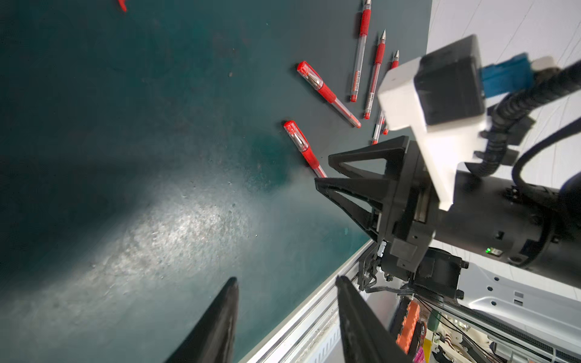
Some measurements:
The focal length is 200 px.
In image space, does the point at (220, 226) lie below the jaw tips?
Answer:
No.
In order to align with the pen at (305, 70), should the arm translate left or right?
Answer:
Right, no doubt.
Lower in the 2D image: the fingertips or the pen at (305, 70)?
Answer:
In the 2D image, the fingertips appear lower than the pen at (305, 70).
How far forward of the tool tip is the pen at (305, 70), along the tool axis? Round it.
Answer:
Something like 16 cm.
